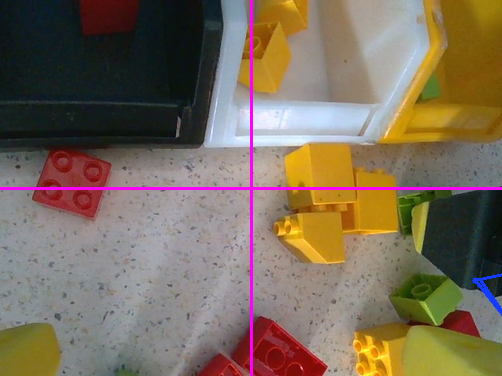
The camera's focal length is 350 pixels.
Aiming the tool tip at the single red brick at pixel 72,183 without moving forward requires 3.3 in left and 0.2 in up.
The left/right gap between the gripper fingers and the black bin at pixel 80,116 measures 2.9 in left.
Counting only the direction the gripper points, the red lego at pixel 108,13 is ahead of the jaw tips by 6.1 in.
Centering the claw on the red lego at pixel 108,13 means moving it 2.7 in left and 3.3 in up.
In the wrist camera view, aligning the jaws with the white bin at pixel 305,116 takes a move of 1.7 in right and 1.2 in up.
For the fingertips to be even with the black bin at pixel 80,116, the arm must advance 4.1 in.
